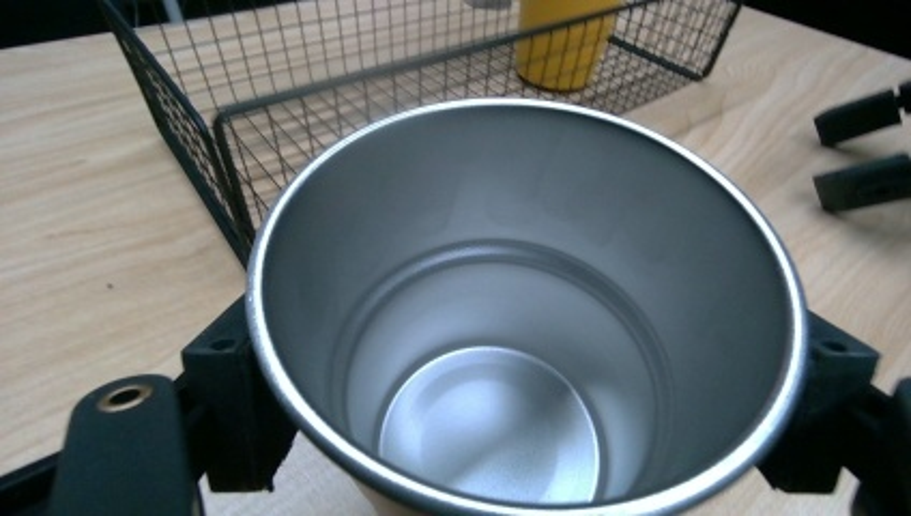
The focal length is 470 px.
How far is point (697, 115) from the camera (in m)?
0.34
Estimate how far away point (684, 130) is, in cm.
32.1
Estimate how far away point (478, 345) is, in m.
0.14
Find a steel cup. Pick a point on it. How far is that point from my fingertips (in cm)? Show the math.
Where the fingertips would meet: pixel (495, 289), depth ≈ 11.4 cm
Steel cup: pixel (527, 312), depth ≈ 12.4 cm
Forward = object depth − fingertip depth = 12.4 − 11.4 = 1.0 cm
Right of the fingertips ≈ 0.9 cm
Down from the fingertips ≈ 0.7 cm
Distance = √(forward² + right² + down²) = √(1.0² + 0.9² + 0.7²) = 1.5 cm
